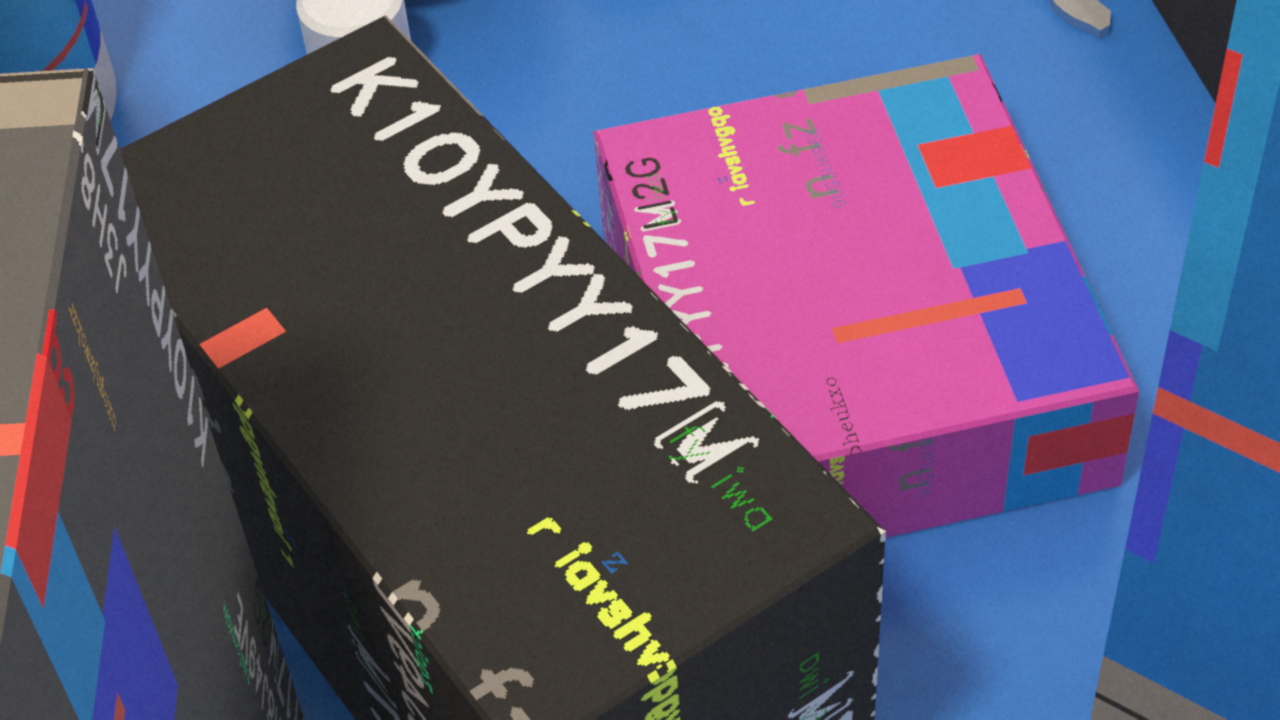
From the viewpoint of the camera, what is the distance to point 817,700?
0.34 meters

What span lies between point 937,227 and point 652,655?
13.6 centimetres

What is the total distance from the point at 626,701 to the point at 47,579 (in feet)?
0.32

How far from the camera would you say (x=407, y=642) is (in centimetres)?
32.0

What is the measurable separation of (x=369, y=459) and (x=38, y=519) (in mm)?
105

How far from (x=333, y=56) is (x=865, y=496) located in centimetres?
11.7

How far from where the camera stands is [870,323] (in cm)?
40.3

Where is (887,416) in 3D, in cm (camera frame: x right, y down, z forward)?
(4.2, 1.0, 39.0)

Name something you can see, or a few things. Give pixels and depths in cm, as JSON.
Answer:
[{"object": "box", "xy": [883, 287], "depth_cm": 40.8}]

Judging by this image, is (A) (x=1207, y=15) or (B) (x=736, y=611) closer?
(B) (x=736, y=611)

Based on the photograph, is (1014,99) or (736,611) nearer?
(736,611)

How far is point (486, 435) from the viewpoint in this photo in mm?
332

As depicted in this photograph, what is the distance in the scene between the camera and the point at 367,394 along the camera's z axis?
0.34 m

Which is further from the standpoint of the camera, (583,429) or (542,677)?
(583,429)

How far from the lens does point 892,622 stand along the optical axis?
399mm

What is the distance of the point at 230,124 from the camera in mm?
374

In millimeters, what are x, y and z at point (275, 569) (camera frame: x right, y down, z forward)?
(-61, 35, 384)

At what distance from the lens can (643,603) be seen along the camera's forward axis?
31.3 cm
